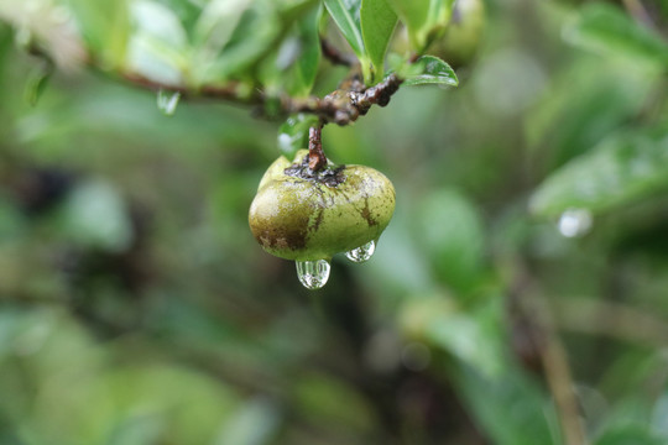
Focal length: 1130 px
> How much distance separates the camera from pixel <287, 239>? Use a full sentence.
Measured from the camera, pixel <287, 239> is 15.7 cm away.
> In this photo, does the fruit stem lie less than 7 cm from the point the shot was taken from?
no
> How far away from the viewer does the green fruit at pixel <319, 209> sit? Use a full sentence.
Seen from the camera, the green fruit at pixel <319, 209> lies at a depth of 15.6 cm.
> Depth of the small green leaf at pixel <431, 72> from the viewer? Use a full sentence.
The small green leaf at pixel <431, 72> lies at roughly 15.3 cm from the camera.
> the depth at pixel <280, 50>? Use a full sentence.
The estimated depth of pixel <280, 50> from the camera is 18.4 cm.
